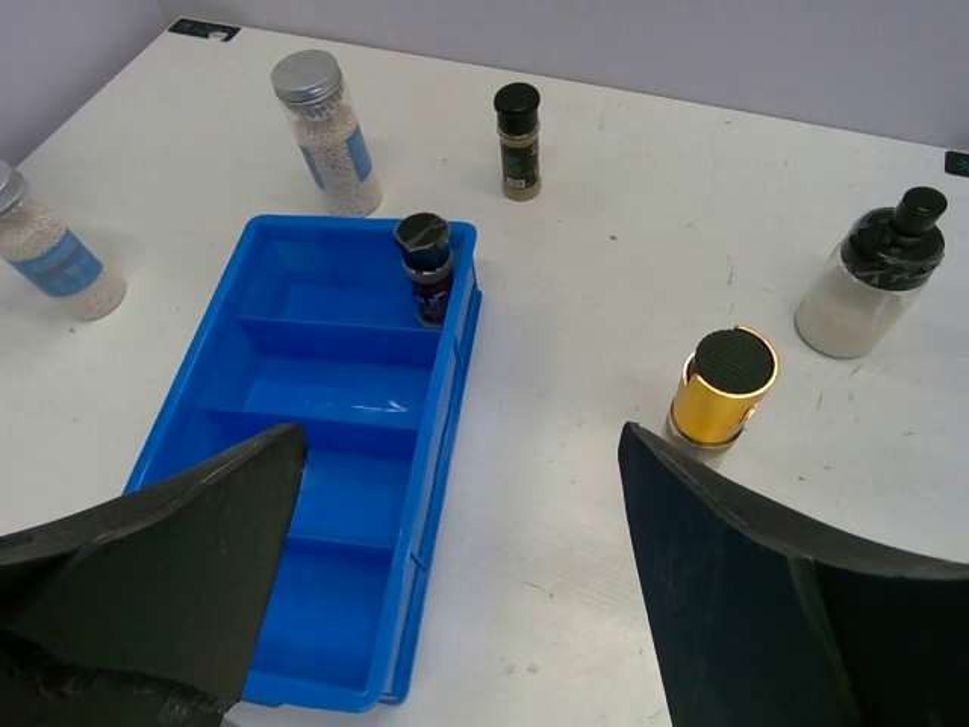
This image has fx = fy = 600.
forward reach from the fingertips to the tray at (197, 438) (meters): 0.157
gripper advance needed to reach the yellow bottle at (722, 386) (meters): 0.095
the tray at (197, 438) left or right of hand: left
